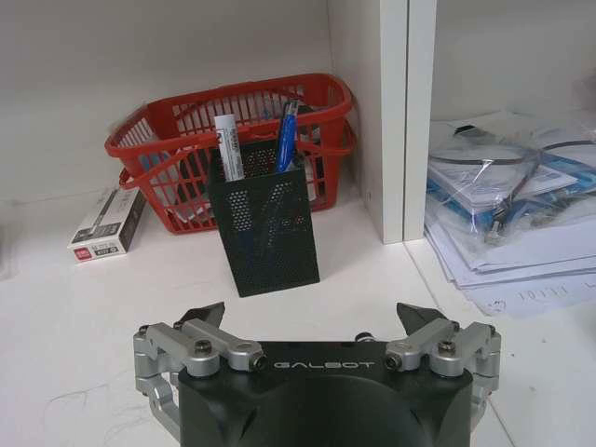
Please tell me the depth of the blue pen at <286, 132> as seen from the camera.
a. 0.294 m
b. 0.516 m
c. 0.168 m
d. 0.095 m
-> a
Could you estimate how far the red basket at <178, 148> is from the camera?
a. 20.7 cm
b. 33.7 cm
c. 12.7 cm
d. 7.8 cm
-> b
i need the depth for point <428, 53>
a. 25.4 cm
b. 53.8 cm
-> a
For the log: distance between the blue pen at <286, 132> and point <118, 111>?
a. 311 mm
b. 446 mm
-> a
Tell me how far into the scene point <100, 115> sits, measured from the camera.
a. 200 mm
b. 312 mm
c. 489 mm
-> c
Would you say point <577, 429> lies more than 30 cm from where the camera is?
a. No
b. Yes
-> a
